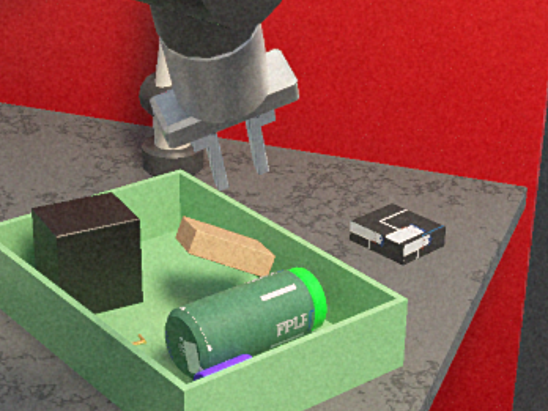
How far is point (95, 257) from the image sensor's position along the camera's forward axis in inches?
52.71

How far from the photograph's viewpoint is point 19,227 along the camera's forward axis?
4.607 ft

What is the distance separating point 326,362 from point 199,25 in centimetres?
47.1

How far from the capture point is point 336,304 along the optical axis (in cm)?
134.0

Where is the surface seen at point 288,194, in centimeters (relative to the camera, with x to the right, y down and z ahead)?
(1.9, -1.4, 164.5)

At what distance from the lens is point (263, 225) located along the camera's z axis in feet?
4.617

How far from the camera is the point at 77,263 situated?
1.332 m

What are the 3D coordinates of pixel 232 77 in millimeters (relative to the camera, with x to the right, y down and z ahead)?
(-28, -85, 880)

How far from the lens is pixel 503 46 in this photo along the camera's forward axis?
5.287ft

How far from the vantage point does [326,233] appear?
5.078 ft

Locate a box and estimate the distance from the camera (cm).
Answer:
(224, 248), 130.9 cm

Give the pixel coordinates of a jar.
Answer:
(244,320)

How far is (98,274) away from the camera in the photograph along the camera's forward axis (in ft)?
4.425
